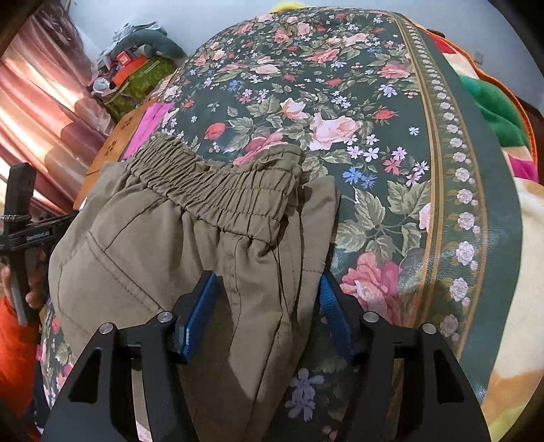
<question>Which sits closer to the camera, the waistband at (211, 190) or pixel (309, 258), in this frame? Answer in a sentence.</question>
<answer>That would be pixel (309, 258).</answer>
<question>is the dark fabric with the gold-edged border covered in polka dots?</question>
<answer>no, it has a flower print.</answer>
<question>Estimate the distance that separates the waistband at (211, 190) and the pants at (153, 245). Answer in inches. Tell me briefly.</question>
<answer>Around 2.2 inches, point to point.</answer>
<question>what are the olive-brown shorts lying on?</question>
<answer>they're lying on a dark fabric with a floral print.</answer>
<question>What's the depth of the pants at (153, 245) in this frame, in inches? Tell me briefly.</question>
<answer>Roughly 4.8 inches.</answer>
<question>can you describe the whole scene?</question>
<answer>a crumpled pair of olive-brown pants or shorts with an elastic waistband lies on a dark floral fabric. two dark gripper fingers reach in from the bottom, and part of a hand holding a black device shows at the left edge. there's more colorful fabric around the edges and some clutter in the top left.</answer>
<question>Is pixel (165, 277) at less than 2.4 inches from the camera? (yes/no)</question>
<answer>no</answer>
